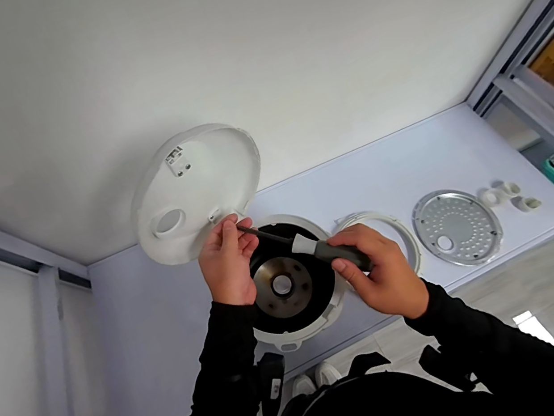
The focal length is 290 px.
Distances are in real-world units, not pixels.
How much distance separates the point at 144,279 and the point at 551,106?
43.84 inches

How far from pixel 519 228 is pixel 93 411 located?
1.179 meters

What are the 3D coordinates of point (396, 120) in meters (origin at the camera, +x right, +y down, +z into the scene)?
(0.332, -0.242, 0.806)

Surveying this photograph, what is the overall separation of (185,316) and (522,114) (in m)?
1.077

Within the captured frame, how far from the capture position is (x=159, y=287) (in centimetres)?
69.8

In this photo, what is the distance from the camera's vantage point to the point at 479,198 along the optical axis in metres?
0.719

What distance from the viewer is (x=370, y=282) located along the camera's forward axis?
0.364 metres

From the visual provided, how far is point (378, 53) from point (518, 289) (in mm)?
1473

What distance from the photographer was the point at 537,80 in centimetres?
76.4

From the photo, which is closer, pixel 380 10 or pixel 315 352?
pixel 380 10

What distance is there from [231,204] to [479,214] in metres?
0.596

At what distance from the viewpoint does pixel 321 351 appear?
2.417 ft

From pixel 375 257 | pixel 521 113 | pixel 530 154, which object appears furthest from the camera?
pixel 530 154

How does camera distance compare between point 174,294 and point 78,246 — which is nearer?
point 78,246

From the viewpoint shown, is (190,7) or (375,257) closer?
(375,257)

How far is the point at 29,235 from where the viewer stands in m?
0.520

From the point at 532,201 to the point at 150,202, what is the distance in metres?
0.817

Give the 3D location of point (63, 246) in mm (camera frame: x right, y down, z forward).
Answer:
(-428, 77, 583)

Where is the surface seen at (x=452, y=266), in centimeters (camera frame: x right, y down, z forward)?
(38.7, 12.9, 64.1)

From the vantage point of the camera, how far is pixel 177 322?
0.696 meters

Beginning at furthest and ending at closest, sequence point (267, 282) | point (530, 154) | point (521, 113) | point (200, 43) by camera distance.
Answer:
point (530, 154)
point (521, 113)
point (200, 43)
point (267, 282)

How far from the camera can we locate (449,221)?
69.3 centimetres

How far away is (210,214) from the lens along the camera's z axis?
454 millimetres
